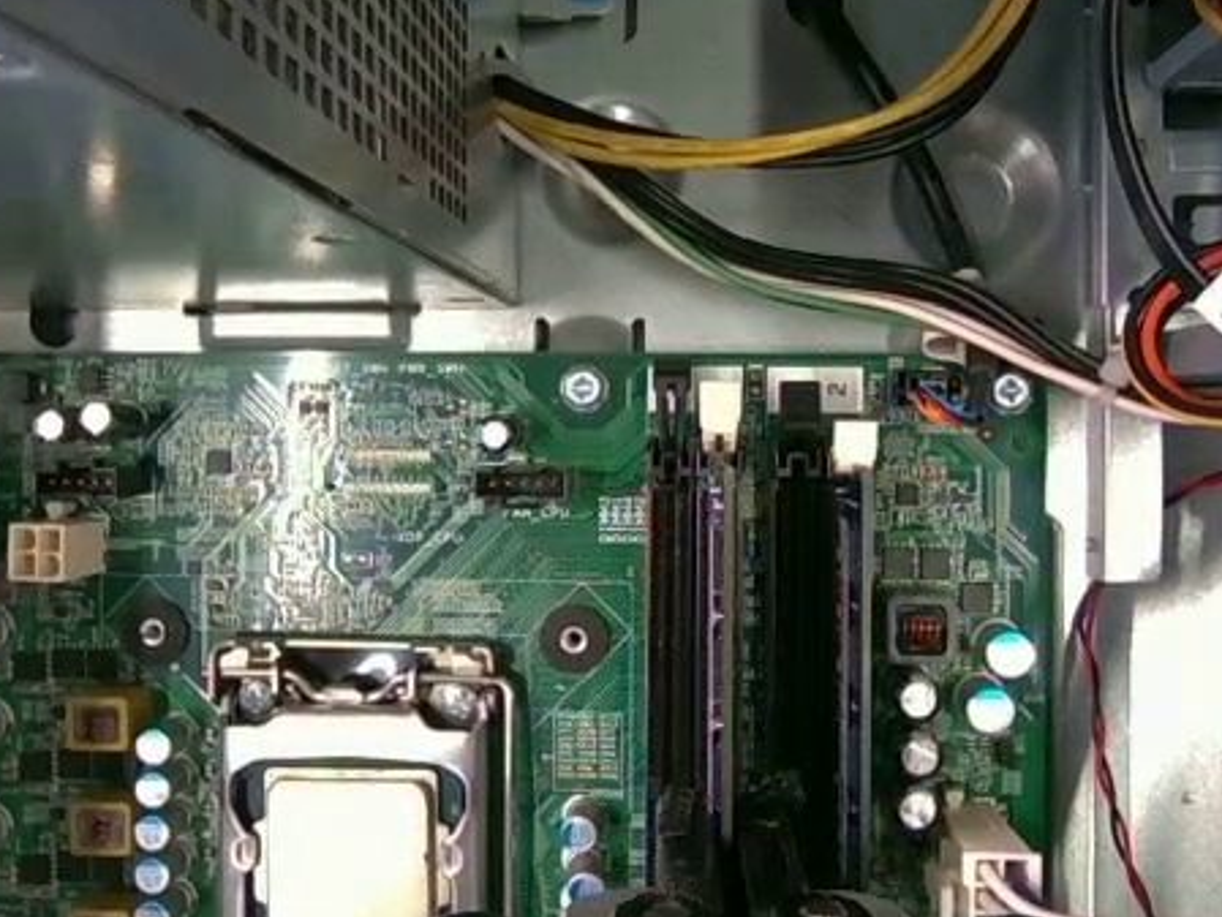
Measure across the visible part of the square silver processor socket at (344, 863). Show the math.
Real size ≈ 3.0 cm
Edges: (259, 863), (434, 863)
Size in the image = 434 − 259 = 175 px
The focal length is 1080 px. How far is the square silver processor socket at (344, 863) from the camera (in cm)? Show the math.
Depth = focal length × real size ÷ size in the image = 1080 × 3.0 ÷ 175 = 18.5 cm
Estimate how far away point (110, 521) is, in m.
0.191
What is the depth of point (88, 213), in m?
0.106
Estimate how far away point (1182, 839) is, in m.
0.193
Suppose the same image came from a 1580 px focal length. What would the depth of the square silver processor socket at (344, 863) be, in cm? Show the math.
Depth = focal length × real size ÷ size in the image = 1580 × 3.0 ÷ 175 = 27.1 cm
